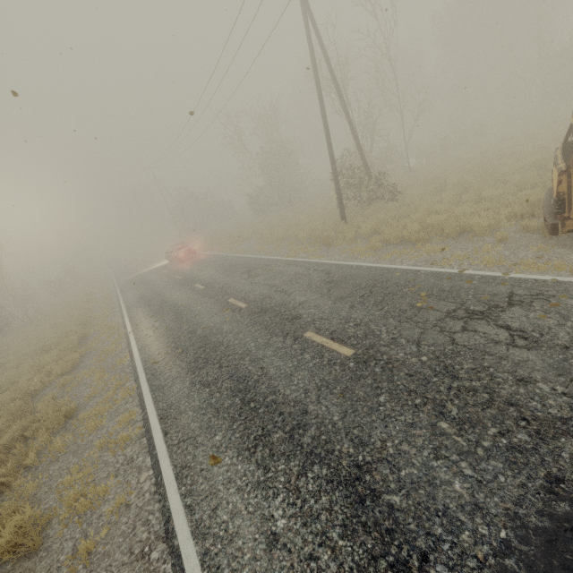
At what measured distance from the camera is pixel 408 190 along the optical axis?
54.0ft

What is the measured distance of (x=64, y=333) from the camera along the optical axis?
53.4 feet

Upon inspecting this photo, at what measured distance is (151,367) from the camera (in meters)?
8.38

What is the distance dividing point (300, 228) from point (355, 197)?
144 inches

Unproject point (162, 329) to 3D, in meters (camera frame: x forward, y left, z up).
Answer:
(10.83, 4.69, -1.64)

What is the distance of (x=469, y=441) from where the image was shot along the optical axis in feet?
10.8

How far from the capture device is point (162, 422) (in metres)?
5.92

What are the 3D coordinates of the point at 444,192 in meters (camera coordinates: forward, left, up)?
(13.47, -7.43, 4.40)

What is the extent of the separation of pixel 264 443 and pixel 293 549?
145 centimetres

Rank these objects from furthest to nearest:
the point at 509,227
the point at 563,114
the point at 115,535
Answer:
the point at 563,114 → the point at 509,227 → the point at 115,535

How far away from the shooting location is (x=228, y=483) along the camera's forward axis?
405cm

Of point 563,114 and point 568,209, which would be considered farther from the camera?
point 563,114

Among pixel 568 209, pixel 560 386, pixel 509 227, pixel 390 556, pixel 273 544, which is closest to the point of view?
pixel 390 556

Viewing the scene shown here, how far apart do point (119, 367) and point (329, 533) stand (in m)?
9.02

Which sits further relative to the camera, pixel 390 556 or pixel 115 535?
pixel 115 535

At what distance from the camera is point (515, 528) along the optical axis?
8.30 feet

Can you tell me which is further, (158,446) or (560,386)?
(158,446)

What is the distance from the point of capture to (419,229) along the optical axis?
10.1 metres

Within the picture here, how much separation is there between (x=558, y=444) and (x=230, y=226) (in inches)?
1362

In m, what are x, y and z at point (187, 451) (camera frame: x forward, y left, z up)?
(4.91, 1.70, -2.83)

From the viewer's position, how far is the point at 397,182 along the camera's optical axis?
1992 cm
